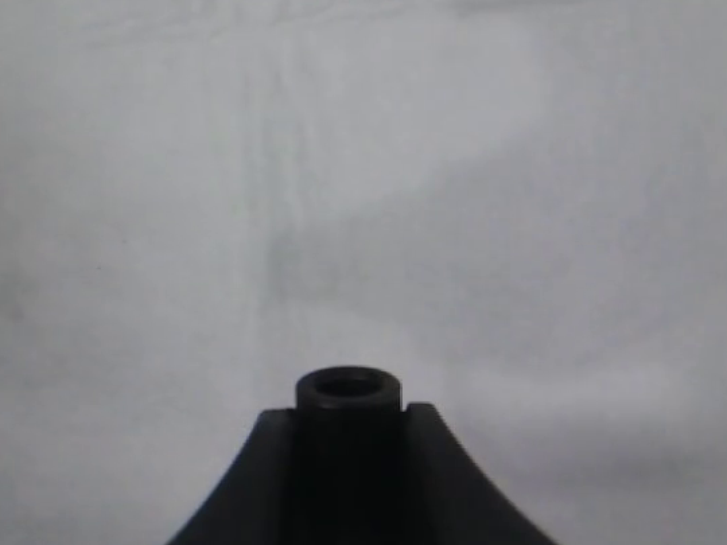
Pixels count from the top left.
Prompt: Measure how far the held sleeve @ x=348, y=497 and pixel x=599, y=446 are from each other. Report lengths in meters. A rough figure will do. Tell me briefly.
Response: The distance from the held sleeve @ x=348, y=497 to pixel x=599, y=446 is 0.12 m.

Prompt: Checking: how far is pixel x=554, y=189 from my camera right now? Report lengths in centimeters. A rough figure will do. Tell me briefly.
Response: The z-distance from the camera to pixel x=554, y=189 is 20 cm.

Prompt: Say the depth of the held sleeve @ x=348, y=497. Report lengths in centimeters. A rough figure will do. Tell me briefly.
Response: The held sleeve @ x=348, y=497 sits 10 cm from the camera.

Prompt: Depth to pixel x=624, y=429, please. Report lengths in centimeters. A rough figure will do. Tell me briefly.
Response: Relative to the camera, pixel x=624, y=429 sits at a depth of 20 cm.

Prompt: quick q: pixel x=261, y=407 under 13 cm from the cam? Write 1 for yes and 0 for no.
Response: 0

